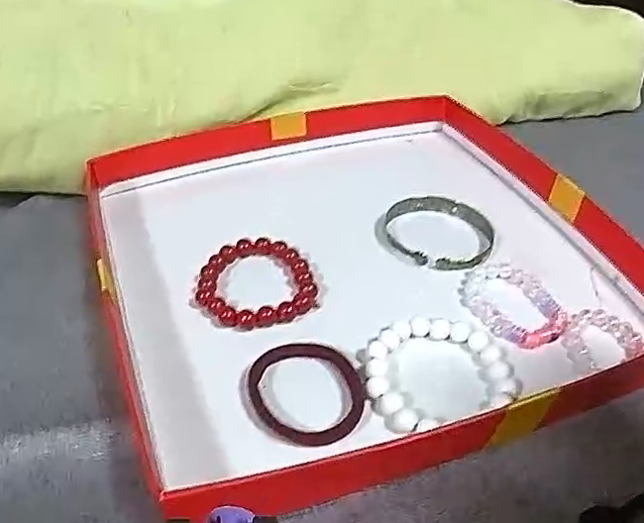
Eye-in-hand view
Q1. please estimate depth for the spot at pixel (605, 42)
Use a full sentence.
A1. Looking through the camera, the spot at pixel (605, 42) is about 50.9 centimetres away.

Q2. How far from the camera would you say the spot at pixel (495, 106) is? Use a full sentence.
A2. Relative to the camera, the spot at pixel (495, 106) sits at a depth of 47.6 centimetres.

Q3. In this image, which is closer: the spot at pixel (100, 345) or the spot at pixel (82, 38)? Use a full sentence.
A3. Out of the spot at pixel (100, 345) and the spot at pixel (82, 38), closest to the camera is the spot at pixel (100, 345).

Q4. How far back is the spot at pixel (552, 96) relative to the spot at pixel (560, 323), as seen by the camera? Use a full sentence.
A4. From the camera, the spot at pixel (552, 96) is more distant than the spot at pixel (560, 323) by 21.6 centimetres.

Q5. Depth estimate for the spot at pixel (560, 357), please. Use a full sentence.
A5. The camera sees the spot at pixel (560, 357) at a depth of 26.6 centimetres.

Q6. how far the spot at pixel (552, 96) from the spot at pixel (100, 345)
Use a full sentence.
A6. Taking depth into account, the spot at pixel (552, 96) and the spot at pixel (100, 345) are 42.3 centimetres apart.

